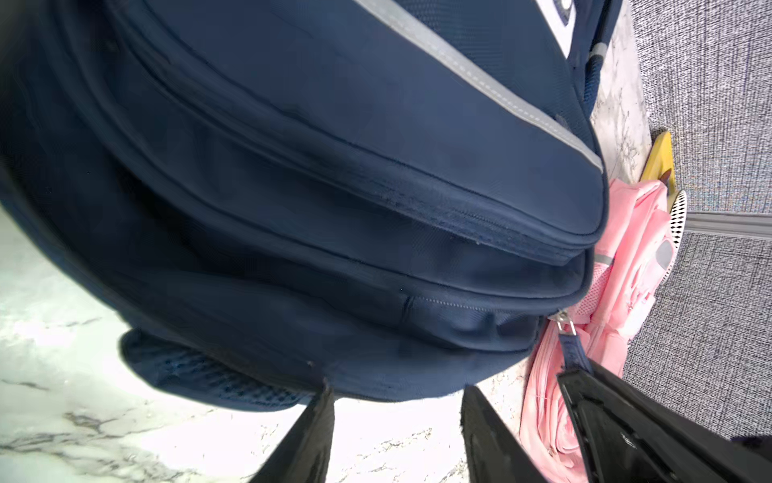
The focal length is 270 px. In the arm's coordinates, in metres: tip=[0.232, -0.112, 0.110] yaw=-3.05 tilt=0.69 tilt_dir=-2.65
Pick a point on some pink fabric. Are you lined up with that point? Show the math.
Pink fabric: pixel (609, 314)
Spot straight below the gripper: (298, 301)
Error right in the image ≈ 0.342 m
Error up in the image ≈ -0.080 m
Image right, in the arm's axes = (cos(yaw), sin(yaw)) = (cos(-3.05), sin(-3.05)) = (-0.996, -0.091)
Image up, in the arm's axes = (-sin(yaw), cos(yaw)) = (0.091, -0.996)
Move = error right × image right + error up × image up = 0.342 × (-0.996, -0.091) + (-0.080) × (0.091, -0.996) = (-0.348, 0.049) m
Target = tip + move = (0.232, -0.112) + (-0.348, 0.049) = (-0.116, -0.063) m
Distance to move = √((-0.348)² + 0.049²) = 0.351 m
Lined up (within 0.02 m)? 0.351 ≥ 0.02, so no
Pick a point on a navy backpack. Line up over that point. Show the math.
Navy backpack: pixel (221, 119)
Spot straight below the gripper: (298, 301)
Error right in the image ≈ -0.038 m
Error up in the image ≈ 0.085 m
Image right, in the arm's axes = (cos(yaw), sin(yaw)) = (cos(-3.05), sin(-3.05)) = (-0.996, -0.091)
Image up, in the arm's axes = (-sin(yaw), cos(yaw)) = (0.091, -0.996)
Move = error right × image right + error up × image up = -0.038 × (-0.996, -0.091) + 0.085 × (0.091, -0.996) = (0.046, -0.081) m
Target = tip + move = (0.232, -0.112) + (0.046, -0.081) = (0.278, -0.193) m
Distance to move = √(0.046² + (-0.081)²) = 0.093 m
Lined up before moving (within 0.02 m)? 0.093 ≥ 0.02, so no
